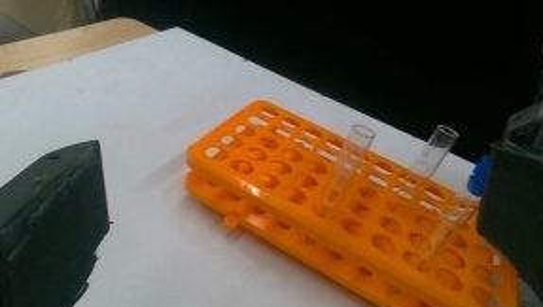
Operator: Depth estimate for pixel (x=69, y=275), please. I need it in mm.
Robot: 79 millimeters
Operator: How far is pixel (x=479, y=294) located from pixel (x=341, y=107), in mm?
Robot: 303 millimeters
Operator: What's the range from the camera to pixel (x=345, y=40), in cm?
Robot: 110.8 centimeters
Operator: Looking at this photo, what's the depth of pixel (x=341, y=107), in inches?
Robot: 20.7 inches
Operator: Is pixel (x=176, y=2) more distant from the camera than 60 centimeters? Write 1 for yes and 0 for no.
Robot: 1
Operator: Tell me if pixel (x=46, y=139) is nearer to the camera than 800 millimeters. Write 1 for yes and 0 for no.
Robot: 1
